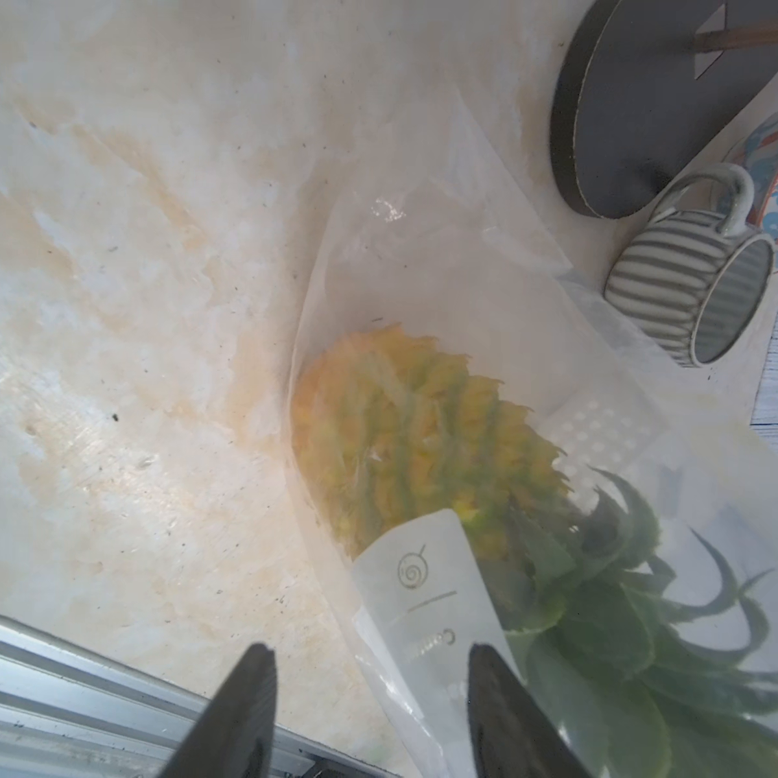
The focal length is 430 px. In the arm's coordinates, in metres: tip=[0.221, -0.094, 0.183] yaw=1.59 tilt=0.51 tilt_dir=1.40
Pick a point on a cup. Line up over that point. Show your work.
Cup: at (688, 279)
Going straight down, the gripper lands at: (194, 349)
Error right in the image ~ 0.306 m
Error up in the image ~ 0.007 m
Image right, in the arm's axes = (cos(yaw), sin(yaw)) = (cos(1.59), sin(1.59)) = (-0.019, 1.000)
Image up, in the arm's axes = (-sin(yaw), cos(yaw)) = (-1.000, -0.019)
Move = error right * image right + error up * image up = 0.306 * (-0.019, 1.000) + 0.007 * (-1.000, -0.019) = (-0.013, 0.306) m
New position = tip + move = (0.221, -0.094) + (-0.013, 0.306) = (0.208, 0.212) m
Distance to move = sqrt((-0.013)**2 + 0.306**2) = 0.306 m
Lined up before the move (within 0.02 m)? 0.306 >= 0.02, so no
